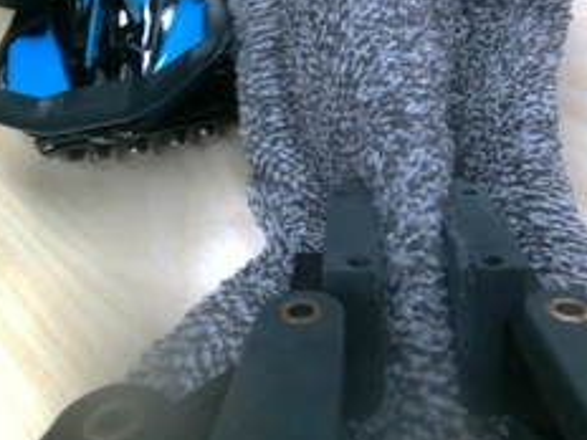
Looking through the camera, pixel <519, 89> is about 98 mm away.
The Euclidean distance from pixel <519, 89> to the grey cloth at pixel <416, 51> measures 26 mm.
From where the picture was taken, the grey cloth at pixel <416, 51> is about 85 mm away.
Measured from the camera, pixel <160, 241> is 147 mm away.
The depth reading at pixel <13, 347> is 142 mm.
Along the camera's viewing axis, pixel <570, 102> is 140 mm out.
